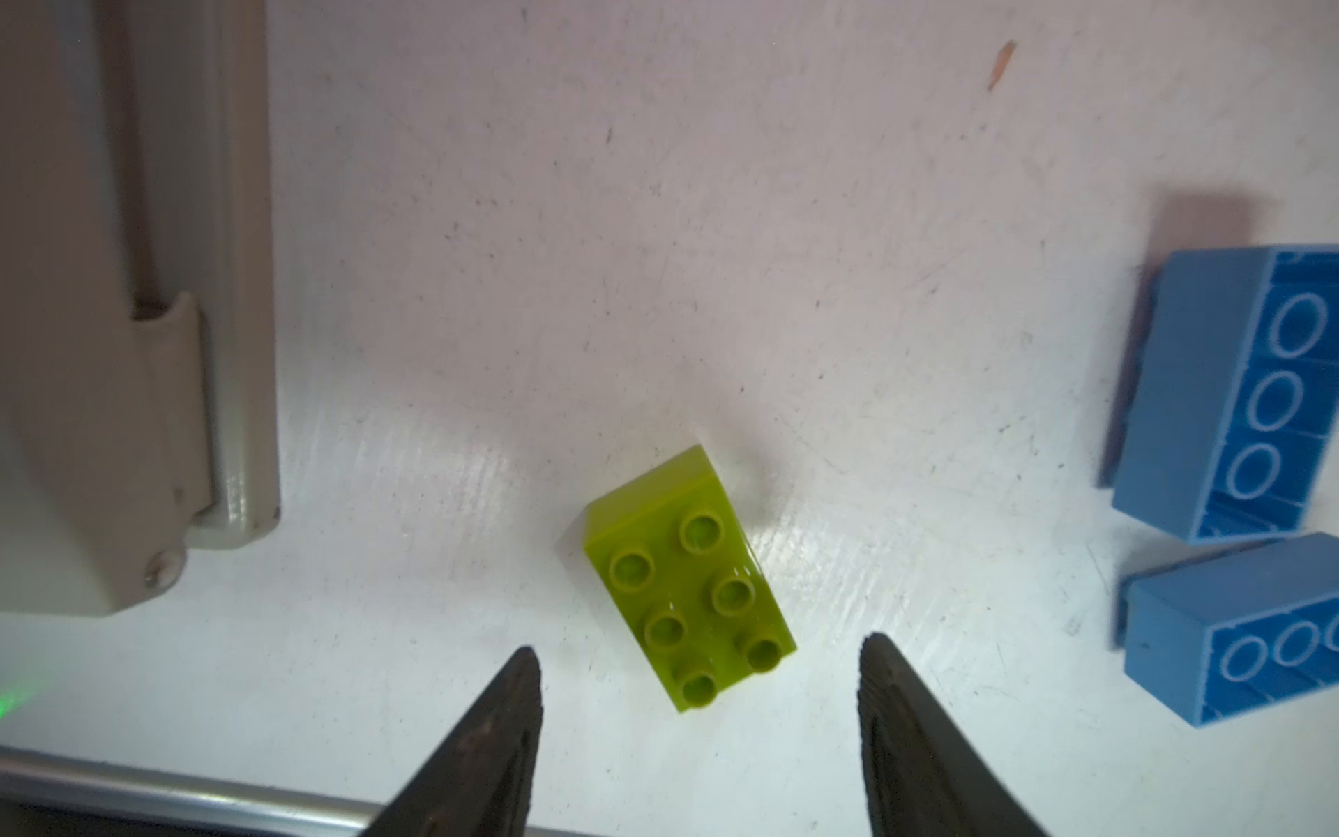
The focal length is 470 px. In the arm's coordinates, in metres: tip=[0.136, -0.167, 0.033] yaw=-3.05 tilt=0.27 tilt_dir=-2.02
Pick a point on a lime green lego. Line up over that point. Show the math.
Lime green lego: at (689, 579)
Where the gripper would land: (665, 652)
Error right in the image ≈ 0.006 m
Error up in the image ≈ 0.015 m
Image right, in the arm's axes = (cos(yaw), sin(yaw)) = (cos(-3.05), sin(-3.05)) = (-0.996, -0.091)
Image up, in the arm's axes = (-sin(yaw), cos(yaw)) = (0.091, -0.996)
Move = error right · image right + error up · image up = 0.006 · (-0.996, -0.091) + 0.015 · (0.091, -0.996) = (-0.005, -0.015) m
New position = tip + move = (0.136, -0.167) + (-0.005, -0.015) = (0.131, -0.182) m
Length of the move = √((-0.005)² + (-0.015)²) = 0.016 m
Lined up to begin with (within 0.02 m)? 0.016 < 0.02, so yes
